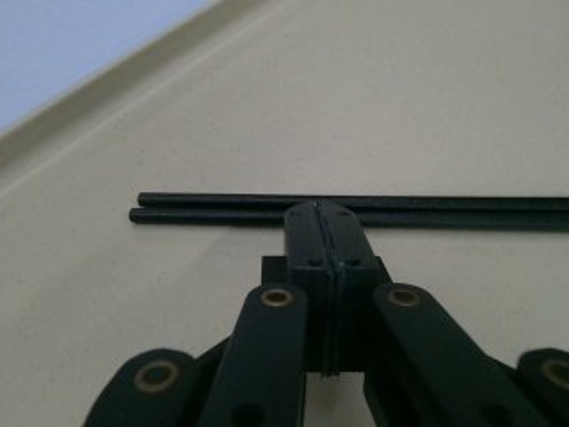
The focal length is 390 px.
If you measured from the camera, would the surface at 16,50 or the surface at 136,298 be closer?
The surface at 136,298

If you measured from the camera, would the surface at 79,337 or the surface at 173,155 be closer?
The surface at 79,337

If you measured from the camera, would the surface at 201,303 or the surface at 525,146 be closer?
The surface at 201,303

